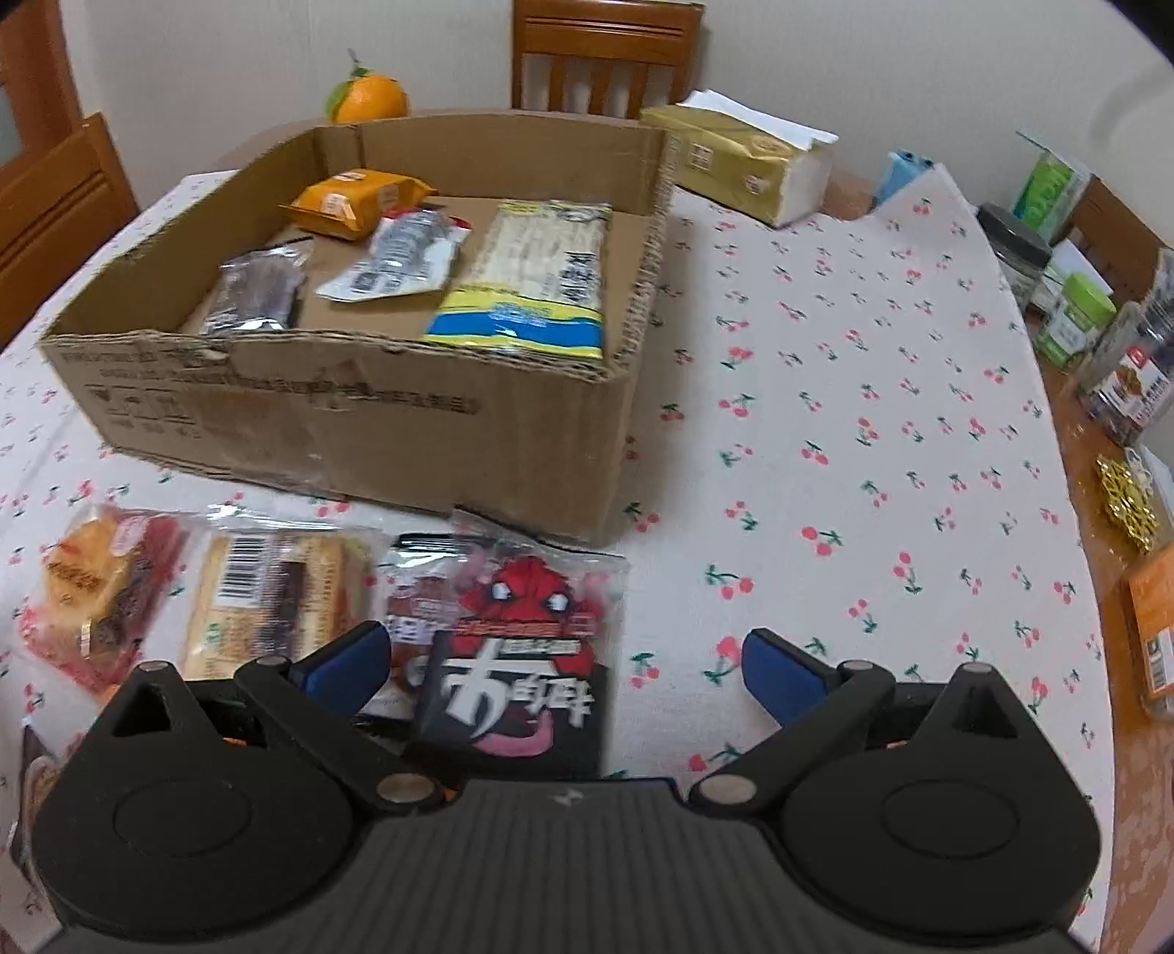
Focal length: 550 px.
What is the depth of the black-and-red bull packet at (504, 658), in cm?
15.2
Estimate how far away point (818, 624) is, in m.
0.174
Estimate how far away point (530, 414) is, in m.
0.135
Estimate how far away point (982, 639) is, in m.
0.170
